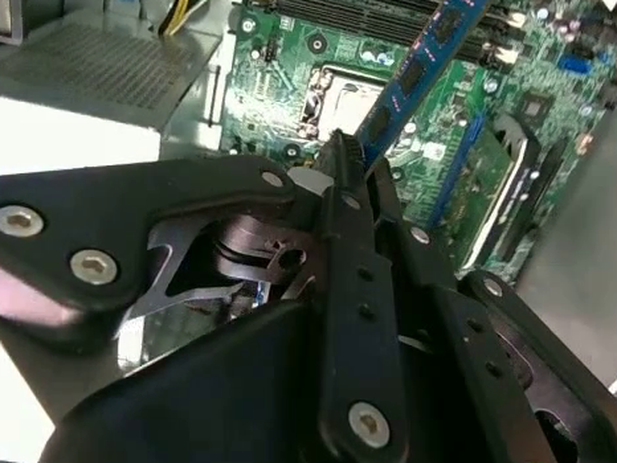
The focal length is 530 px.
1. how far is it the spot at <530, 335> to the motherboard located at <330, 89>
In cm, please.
24.6 centimeters
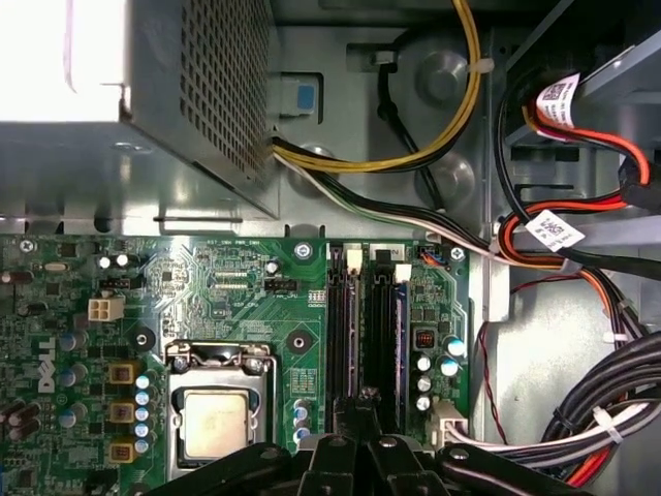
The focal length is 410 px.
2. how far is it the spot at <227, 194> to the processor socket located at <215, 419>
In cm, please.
11.7 centimeters
